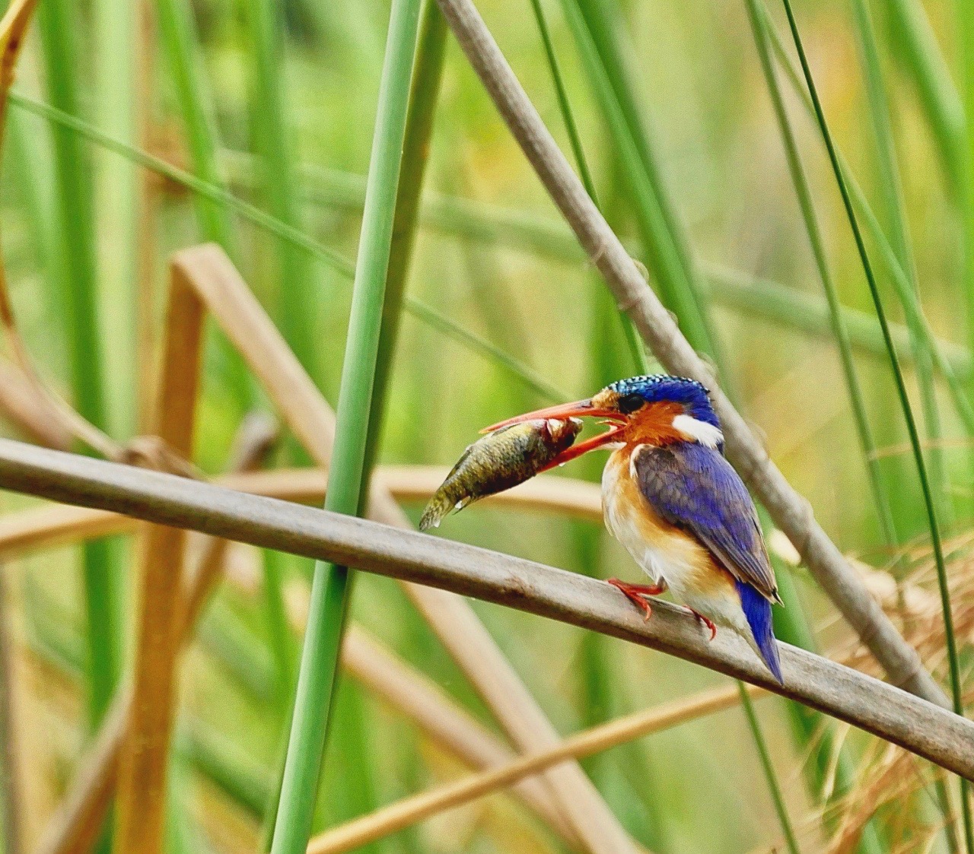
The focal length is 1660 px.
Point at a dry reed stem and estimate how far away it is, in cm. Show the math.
Location: (386, 511)
Edge pixels: (192, 249), (615, 847)
Span in pixels = √((615 − 192)² + (847 − 249)²) = 732 px
Physical span ≈ 21.0 cm
Distance from the camera = focal length × physical span / span in pixels = 1660 × 21.0 / 732 = 47.6 cm
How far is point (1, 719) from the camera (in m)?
0.499
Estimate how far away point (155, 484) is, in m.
0.267
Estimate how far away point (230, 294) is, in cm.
43.5
